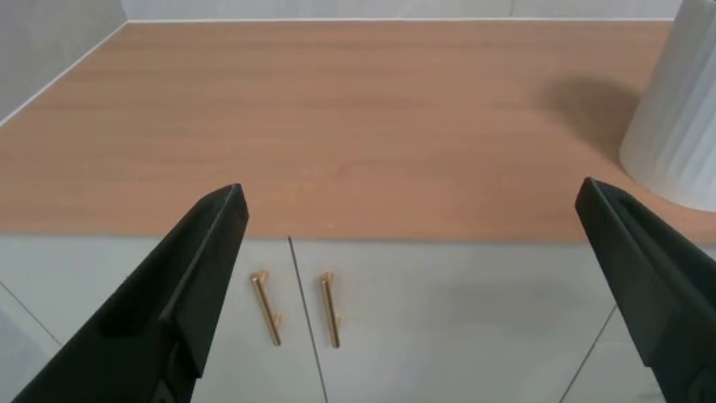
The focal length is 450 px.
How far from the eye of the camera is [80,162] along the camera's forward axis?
58.9cm

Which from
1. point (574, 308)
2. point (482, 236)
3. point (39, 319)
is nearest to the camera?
point (482, 236)

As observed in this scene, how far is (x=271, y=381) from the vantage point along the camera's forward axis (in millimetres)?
783

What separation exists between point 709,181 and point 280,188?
456mm

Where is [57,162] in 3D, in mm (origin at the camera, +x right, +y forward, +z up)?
(-386, 592, 50)

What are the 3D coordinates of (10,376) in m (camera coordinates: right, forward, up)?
(-0.520, 0.681, -0.262)

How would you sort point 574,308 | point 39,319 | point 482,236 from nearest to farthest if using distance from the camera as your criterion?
point 482,236 → point 574,308 → point 39,319

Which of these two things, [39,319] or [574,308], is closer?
[574,308]

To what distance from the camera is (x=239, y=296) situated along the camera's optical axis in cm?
58.5

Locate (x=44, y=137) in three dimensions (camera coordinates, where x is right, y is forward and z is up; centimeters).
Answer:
(-43.4, 64.1, 8.9)

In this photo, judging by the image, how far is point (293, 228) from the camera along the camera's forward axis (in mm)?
478

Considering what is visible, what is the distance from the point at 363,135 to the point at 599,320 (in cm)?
40.3

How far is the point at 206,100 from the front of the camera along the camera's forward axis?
2.296 ft

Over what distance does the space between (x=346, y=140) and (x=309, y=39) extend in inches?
14.51

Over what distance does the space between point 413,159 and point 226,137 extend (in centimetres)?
25.2

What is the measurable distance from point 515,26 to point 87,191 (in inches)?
31.45

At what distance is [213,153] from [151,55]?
37.8 cm

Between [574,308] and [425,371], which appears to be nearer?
[574,308]

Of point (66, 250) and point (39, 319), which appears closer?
point (66, 250)

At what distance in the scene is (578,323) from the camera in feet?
1.921

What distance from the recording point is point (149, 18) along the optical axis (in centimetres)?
97.9

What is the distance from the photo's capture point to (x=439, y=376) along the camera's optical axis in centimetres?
72.2

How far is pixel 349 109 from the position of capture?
2.165ft
